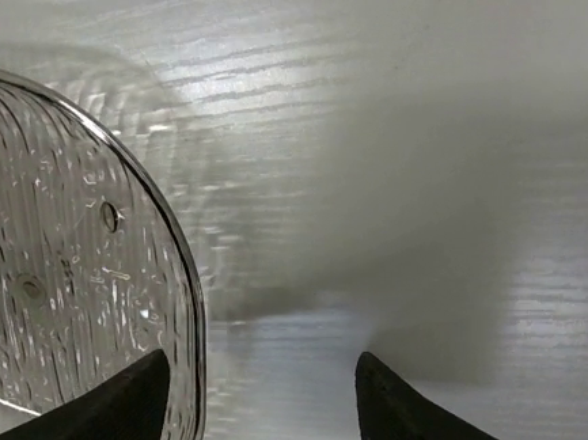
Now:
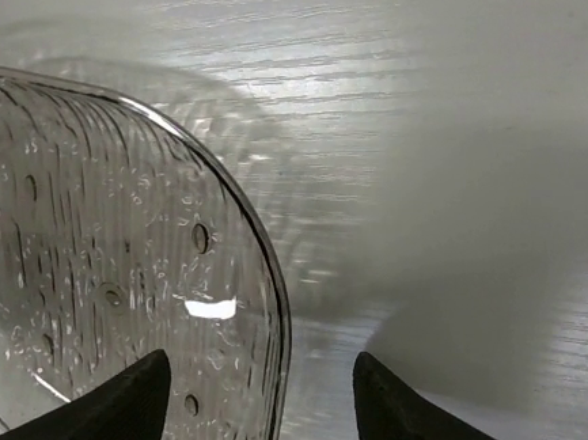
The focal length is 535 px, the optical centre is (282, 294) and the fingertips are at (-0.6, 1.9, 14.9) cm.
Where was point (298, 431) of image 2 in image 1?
[229, 401]
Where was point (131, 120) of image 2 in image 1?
[22, 102]
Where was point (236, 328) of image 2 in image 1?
[157, 304]
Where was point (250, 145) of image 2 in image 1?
[148, 116]
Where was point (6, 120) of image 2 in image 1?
out of view
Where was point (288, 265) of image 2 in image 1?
[197, 234]
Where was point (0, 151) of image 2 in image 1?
out of view
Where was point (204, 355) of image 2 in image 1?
[129, 336]
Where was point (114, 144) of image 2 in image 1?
[10, 129]
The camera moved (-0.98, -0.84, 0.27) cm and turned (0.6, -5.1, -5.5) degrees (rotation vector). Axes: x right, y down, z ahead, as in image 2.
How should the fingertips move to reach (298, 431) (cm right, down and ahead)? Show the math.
Same point in image 1: (229, 401)
Lens distortion: small
Corrected for the turn = (229, 401) rotated by (-0.6, 5.1, 5.5) degrees = (266, 403)
Parallax in x = 266 - 298 = -32 px
Pixels from centre = 266 - 282 = -16 px
Depth = (focal length · move right - pixels from centre · move ahead) / parallax = (535 · (-0.98) - (-16) · 0.27) / (-32) = (-524.3 - (-4.32)) / (-32) = -519.98 / (-32) = 16.2 cm
Right of the camera = (x - centre x) · depth / focal length = (298 - 282) · 16.2 / 535 = 0.5 cm
Down from the camera = (y - centre y) · depth / focal length = (431 - 294) · 16.2 / 535 = 4.1 cm
Offset = (right, down, depth) - fingertips = (0.5, 4.1, 16.2) - (-0.6, 1.9, 14.9) = (1.1, 2.2, 1.3) cm
Is that point where the fingertips would close? no
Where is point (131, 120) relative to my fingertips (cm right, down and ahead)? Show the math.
Same point in image 1: (22, 102)
Lens distortion: small
Corrected for the turn = (22, 102) rotated by (-0.6, 5.1, 5.5) degrees = (98, 94)
Parallax in x = 98 - 131 = -33 px
Pixels from centre = 98 - 282 = -184 px
Depth = (focal length · move right - pixels from centre · move ahead) / parallax = (535 · (-0.98) - (-184) · 0.27) / (-33) = (-524.3 - (-49.68)) / (-33) = -474.62 / (-33) = 14.4 cm
Right of the camera = (x - centre x) · depth / focal length = (131 - 282) · 14.4 / 535 = -4.1 cm
Down from the camera = (y - centre y) · depth / focal length = (120 - 294) · 14.4 / 535 = -4.7 cm
Offset = (right, down, depth) - fingertips = (-4.1, -4.7, 14.4) - (-0.6, 1.9, 14.9) = (-3.5, -6.6, -0.5) cm
Is that point where the fingertips would close? no
